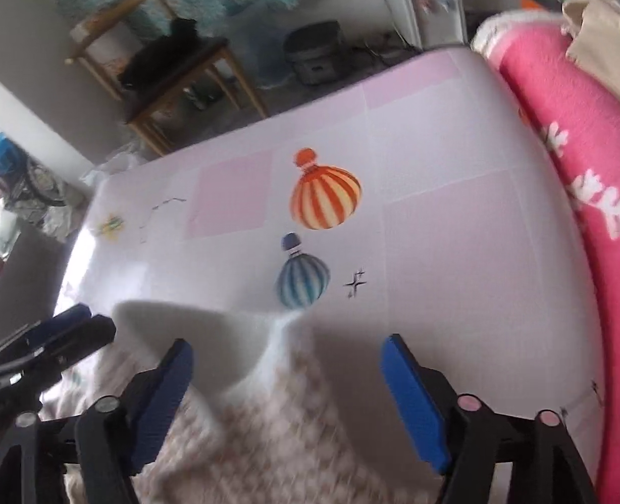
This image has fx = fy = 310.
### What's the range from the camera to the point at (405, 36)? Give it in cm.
113.8cm.

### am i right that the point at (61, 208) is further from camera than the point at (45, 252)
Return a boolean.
True

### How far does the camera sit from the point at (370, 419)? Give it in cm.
16.4cm.

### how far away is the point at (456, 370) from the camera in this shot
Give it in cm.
15.3cm.

